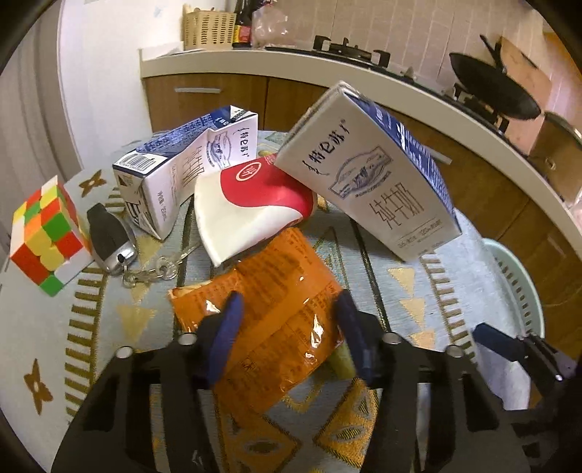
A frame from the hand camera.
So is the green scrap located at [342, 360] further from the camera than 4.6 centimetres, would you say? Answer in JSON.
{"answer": true}

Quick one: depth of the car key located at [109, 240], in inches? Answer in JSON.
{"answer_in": 4.7}

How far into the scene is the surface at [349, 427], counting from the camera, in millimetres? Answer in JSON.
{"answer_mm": 90}

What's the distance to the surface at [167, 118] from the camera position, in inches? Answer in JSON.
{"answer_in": 19.0}

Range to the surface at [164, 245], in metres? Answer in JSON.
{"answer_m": 0.141}

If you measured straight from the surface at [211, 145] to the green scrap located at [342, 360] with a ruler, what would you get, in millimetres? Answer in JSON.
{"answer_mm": 180}

